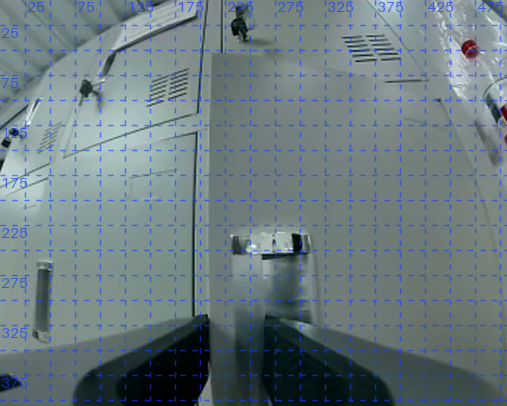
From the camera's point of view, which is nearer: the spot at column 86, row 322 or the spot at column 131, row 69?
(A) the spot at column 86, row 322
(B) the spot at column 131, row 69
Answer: A
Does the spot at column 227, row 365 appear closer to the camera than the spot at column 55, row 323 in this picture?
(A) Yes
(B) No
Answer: A
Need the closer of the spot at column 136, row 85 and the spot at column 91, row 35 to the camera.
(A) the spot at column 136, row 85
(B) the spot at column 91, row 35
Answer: A
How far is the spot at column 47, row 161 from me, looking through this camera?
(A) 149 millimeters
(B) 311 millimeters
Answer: B
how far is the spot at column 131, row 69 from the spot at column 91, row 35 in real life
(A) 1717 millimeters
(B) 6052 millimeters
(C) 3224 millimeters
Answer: A
